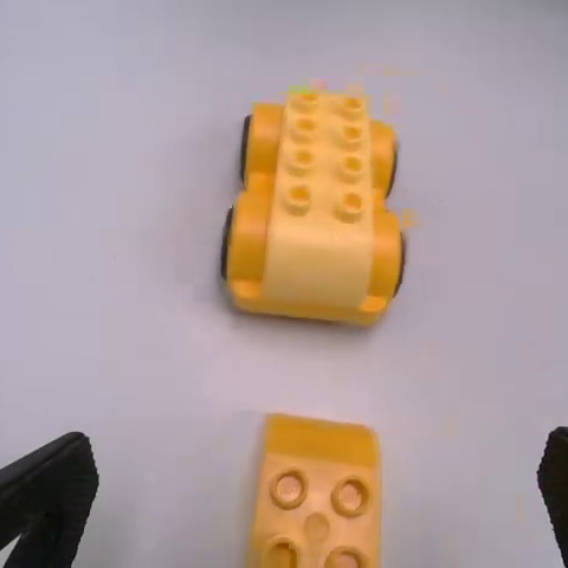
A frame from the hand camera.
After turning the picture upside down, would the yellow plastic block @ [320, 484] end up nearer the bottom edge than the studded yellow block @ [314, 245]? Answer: no
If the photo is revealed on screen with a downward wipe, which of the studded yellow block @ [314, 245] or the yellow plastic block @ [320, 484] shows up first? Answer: the studded yellow block
